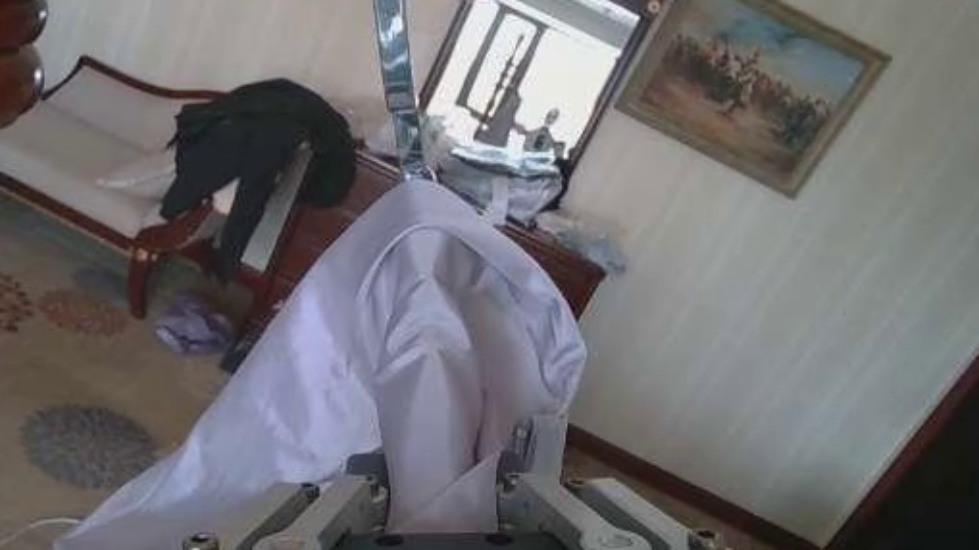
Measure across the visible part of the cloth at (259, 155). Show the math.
True size ≈ 70.0 cm
Opposite edges: (170, 218), (330, 106)
Size in the image = √((330 − 170)² + (218 − 106)²) = 195 px
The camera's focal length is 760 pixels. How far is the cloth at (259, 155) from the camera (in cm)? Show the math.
Distance from the camera = focal length × true size / size in the image = 760 × 70.0 / 195 = 272.8 cm
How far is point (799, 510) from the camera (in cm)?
343.6
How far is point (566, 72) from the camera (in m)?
3.04
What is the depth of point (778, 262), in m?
3.16
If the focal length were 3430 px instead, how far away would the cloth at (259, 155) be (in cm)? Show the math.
Distance from the camera = focal length × true size / size in the image = 3430 × 70.0 / 195 = 1231.3 cm
